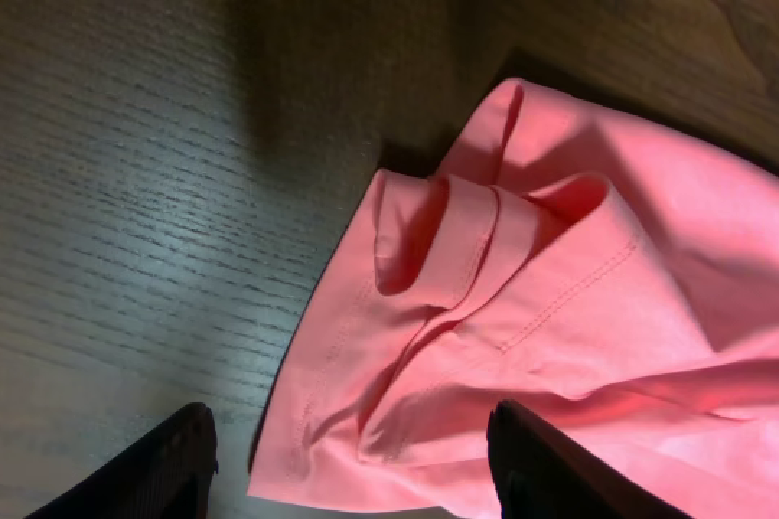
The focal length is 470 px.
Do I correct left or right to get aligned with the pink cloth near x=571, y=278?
Right, that's it.

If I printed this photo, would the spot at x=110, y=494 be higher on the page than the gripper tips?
No.

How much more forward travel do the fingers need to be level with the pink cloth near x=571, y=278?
It's 6.2 centimetres.

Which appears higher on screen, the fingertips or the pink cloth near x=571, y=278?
In the 2D image, the pink cloth near x=571, y=278 appears higher than the fingertips.

